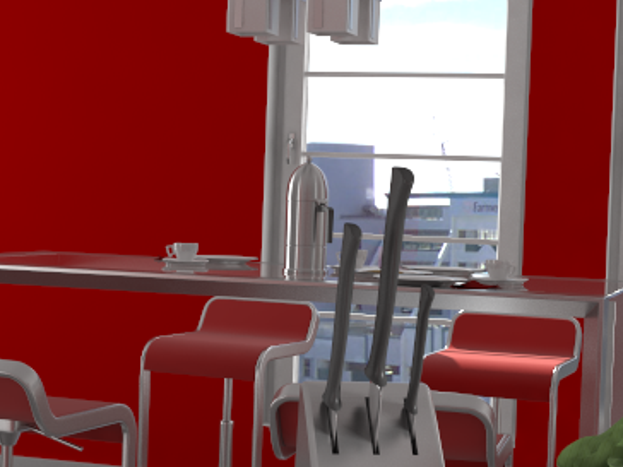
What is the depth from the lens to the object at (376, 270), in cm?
364.3
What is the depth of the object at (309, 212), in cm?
371.5
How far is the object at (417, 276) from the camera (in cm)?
338.6
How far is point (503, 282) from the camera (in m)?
3.51
